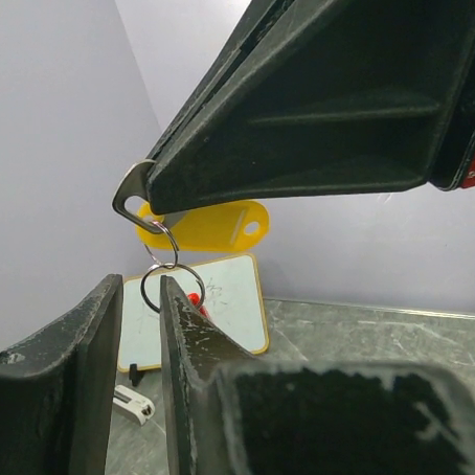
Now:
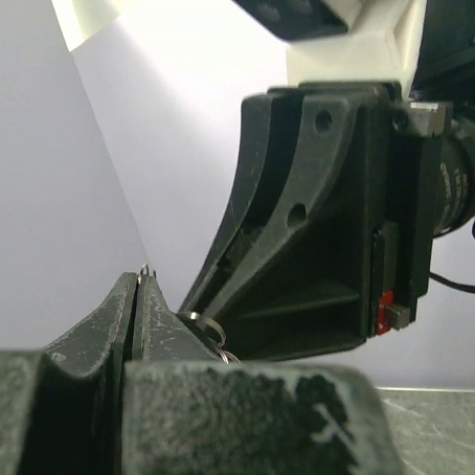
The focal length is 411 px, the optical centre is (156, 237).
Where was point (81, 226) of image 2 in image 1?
[100, 129]
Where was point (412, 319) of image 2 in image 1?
moved
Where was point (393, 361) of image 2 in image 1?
[432, 284]
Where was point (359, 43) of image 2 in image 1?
out of view
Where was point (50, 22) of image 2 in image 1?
out of view
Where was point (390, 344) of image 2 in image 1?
[432, 267]
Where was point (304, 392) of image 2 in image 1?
on the gripper
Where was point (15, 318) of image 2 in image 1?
[33, 229]
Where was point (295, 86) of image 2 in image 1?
out of view
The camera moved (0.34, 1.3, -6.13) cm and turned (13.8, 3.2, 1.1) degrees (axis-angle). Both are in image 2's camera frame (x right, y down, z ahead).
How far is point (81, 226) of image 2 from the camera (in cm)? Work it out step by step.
Match in image 1: (100, 129)
Lens distortion: small
Corrected for the turn = (100, 129) rotated by (-13.8, -3.2, -1.1) degrees = (77, 231)
Parallax in y = 231 - 226 = 5 px, too small to triangulate
Depth ≈ 92.3 cm
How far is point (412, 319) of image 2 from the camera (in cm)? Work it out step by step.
Match in image 1: it moved, so can't triangulate
Depth ≈ 16.4 cm
